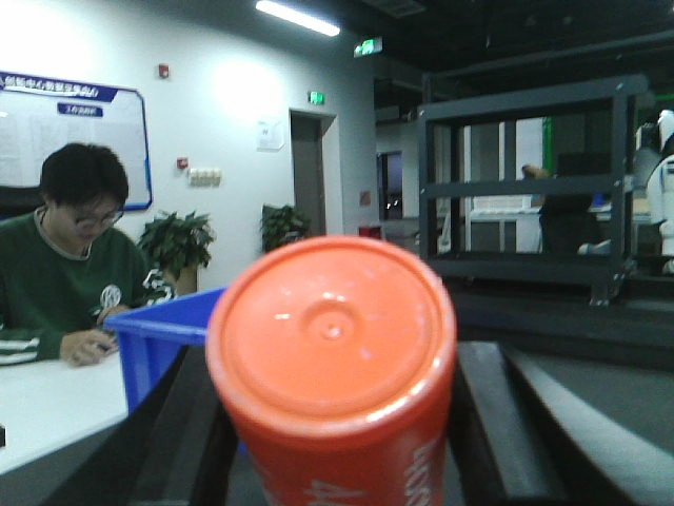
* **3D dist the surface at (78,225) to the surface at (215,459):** 54.4 inches.
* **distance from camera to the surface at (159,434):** 3.5 inches.
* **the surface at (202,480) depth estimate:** 3.2 inches.
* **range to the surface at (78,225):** 52.1 inches.
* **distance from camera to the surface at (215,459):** 3.6 inches.
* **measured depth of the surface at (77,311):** 54.7 inches.
